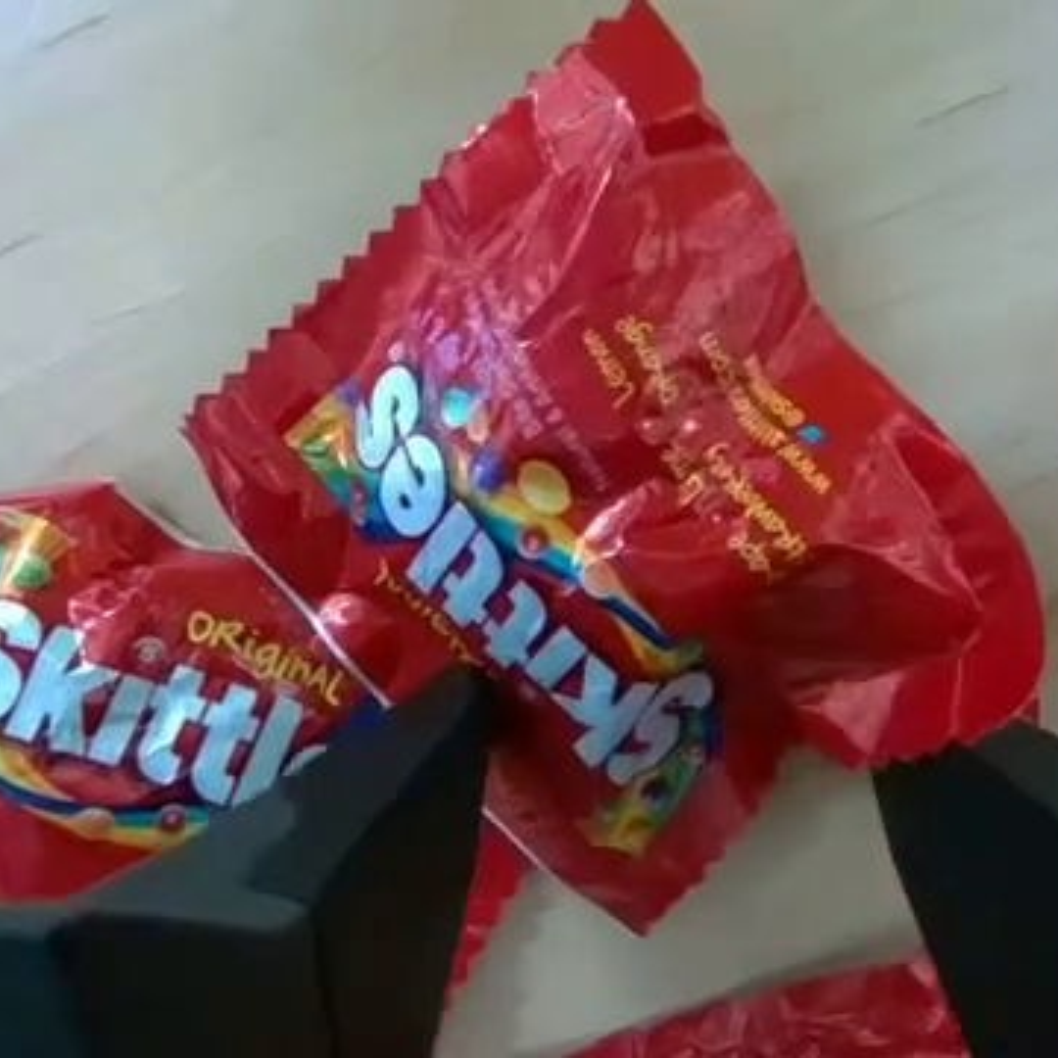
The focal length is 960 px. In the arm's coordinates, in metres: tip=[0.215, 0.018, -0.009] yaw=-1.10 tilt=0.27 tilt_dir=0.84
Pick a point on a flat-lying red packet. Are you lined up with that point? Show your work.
Flat-lying red packet: at (612, 501)
Where the gripper would land: (681, 704)
Error right in the picture ≈ -0.007 m
Error up in the picture ≈ 0.025 m
Picture right, in the arm's axes = (cos(yaw), sin(yaw)) = (cos(-1.10), sin(-1.10)) = (0.454, -0.891)
Picture up, in the arm's axes = (-sin(yaw), cos(yaw)) = (0.891, 0.454)
Move = error right × picture right + error up × picture up = -0.007 × (0.454, -0.891) + 0.025 × (0.891, 0.454) = (0.019, 0.018) m
Target = tip + move = (0.215, 0.018) + (0.019, 0.018) = (0.234, 0.036) m
Distance to move = √(0.019² + 0.018²) = 0.026 m
Lined up (within 0.02 m)? 0.026 ≥ 0.02, so no
